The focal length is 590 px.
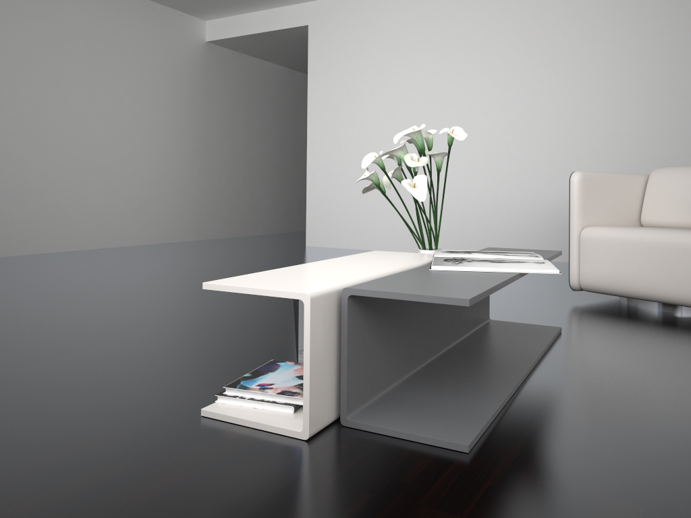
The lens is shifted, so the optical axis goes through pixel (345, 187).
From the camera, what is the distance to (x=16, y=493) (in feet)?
3.40

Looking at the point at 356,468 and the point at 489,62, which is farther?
the point at 489,62

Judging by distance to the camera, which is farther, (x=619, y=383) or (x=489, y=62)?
(x=489, y=62)

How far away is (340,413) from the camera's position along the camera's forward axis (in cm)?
135

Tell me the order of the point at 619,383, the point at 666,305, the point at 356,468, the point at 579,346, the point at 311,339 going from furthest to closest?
1. the point at 666,305
2. the point at 579,346
3. the point at 619,383
4. the point at 311,339
5. the point at 356,468

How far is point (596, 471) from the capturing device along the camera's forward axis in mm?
1139

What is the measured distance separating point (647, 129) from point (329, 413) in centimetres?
404

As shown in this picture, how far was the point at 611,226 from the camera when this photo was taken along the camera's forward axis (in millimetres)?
2887

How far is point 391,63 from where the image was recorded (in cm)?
560

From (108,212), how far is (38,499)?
4.96 m

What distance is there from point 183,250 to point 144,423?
4.24m

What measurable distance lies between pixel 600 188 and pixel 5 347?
2.75m

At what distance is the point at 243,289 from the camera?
1.35 m

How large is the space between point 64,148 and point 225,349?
13.0 feet

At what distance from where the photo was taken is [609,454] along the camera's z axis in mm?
1214

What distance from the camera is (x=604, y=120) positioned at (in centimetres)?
466

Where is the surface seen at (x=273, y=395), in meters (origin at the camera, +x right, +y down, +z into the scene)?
(-0.17, 0.50, 1.42)

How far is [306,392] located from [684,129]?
13.6 ft

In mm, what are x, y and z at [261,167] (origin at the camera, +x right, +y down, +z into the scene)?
(-1084, -260, 7669)

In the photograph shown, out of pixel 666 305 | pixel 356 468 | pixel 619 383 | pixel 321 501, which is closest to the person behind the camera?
pixel 321 501

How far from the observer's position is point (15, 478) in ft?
3.57

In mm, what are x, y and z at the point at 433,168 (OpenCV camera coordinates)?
(796, -176, 5372)

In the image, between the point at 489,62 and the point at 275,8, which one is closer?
the point at 489,62
